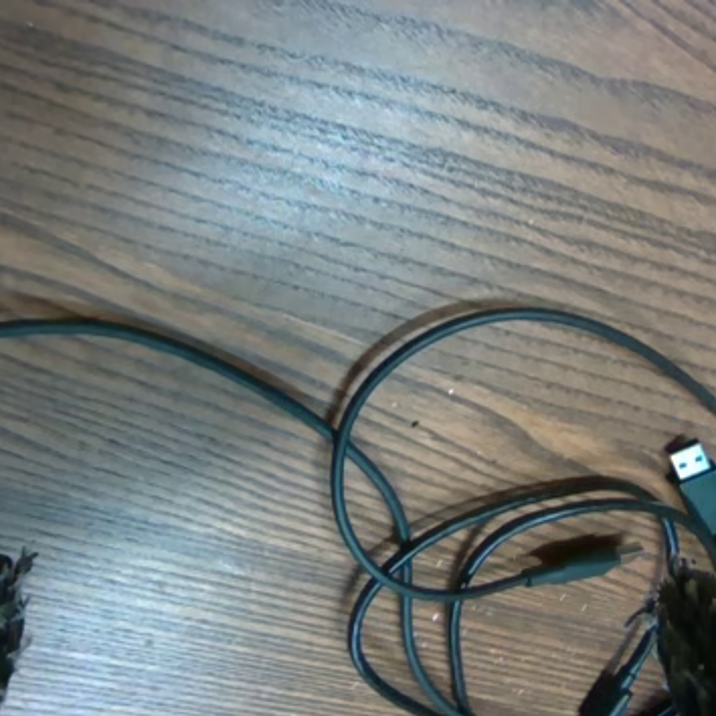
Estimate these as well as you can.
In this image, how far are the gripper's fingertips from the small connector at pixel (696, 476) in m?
0.20 m.
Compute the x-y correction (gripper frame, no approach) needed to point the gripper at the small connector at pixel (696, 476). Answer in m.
0.13 m to the right, 0.07 m down.
